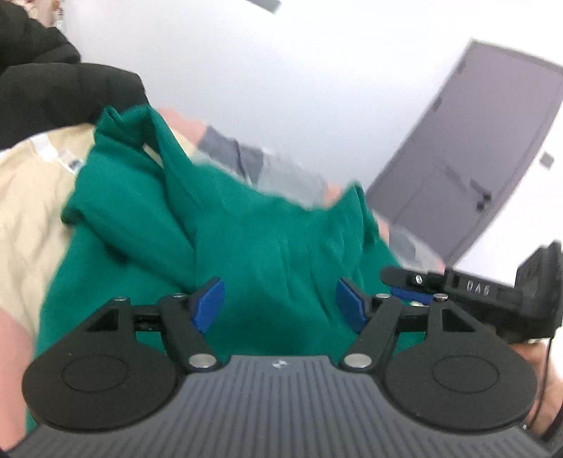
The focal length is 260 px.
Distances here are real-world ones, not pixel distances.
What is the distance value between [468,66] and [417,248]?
61.06 inches

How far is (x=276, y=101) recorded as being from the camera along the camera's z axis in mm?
1371

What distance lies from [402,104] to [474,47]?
2.773 ft

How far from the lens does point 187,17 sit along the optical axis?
994mm

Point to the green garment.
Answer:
(246,240)

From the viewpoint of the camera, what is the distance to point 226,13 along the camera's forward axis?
3.347 feet

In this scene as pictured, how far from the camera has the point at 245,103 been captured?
1.35 m

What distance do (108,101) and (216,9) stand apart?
1113 mm

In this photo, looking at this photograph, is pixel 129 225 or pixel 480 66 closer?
pixel 129 225

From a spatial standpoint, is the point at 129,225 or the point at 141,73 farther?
the point at 141,73

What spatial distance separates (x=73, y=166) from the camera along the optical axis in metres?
0.25

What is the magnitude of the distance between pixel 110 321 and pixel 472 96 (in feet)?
6.29

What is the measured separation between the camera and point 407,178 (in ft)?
5.17

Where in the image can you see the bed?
(25, 211)

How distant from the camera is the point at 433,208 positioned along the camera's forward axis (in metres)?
1.34

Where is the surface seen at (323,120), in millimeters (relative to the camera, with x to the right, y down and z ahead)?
(241, -616, 1474)

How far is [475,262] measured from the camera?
1002mm

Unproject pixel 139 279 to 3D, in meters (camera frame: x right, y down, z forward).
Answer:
(-0.124, 0.049, 0.197)

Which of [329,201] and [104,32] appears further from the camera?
[104,32]
